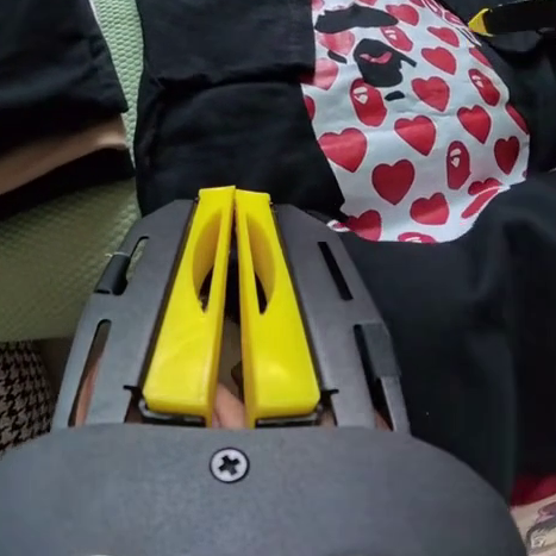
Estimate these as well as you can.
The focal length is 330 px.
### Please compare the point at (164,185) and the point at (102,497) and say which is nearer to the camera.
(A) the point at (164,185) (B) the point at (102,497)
B

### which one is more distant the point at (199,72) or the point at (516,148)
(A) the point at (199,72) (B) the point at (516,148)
B

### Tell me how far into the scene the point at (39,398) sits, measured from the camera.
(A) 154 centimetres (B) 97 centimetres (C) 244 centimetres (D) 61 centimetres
D

